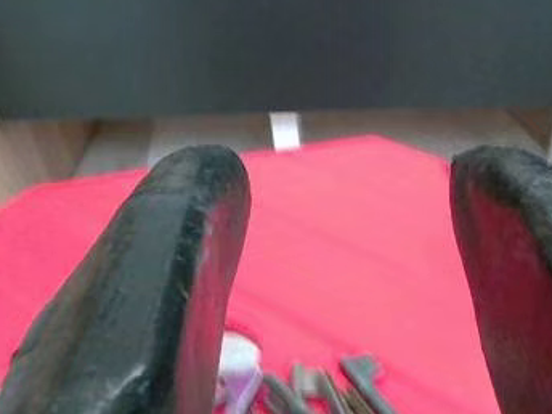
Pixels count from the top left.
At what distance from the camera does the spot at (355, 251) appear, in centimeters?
Approximately 30.3 cm
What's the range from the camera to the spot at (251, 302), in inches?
Approximately 11.3 in
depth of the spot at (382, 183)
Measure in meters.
Approximately 0.336 m
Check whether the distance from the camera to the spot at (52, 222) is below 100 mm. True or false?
False
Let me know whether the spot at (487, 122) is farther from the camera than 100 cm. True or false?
False
